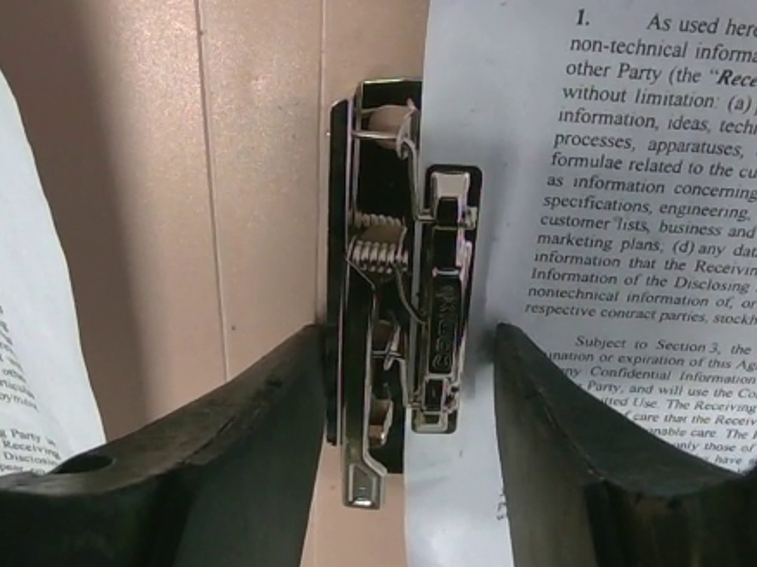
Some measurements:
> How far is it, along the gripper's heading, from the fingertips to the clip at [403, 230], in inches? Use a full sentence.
Ignoring sideways offset, the clip at [403, 230] is ahead of the fingertips along the gripper's axis by 0.3 inches.
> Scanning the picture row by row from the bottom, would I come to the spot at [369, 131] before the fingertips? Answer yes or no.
No.
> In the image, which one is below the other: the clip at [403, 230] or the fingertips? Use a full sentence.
The fingertips appear below the clip at [403, 230] in the image.
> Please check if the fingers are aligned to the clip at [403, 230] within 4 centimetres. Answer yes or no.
yes
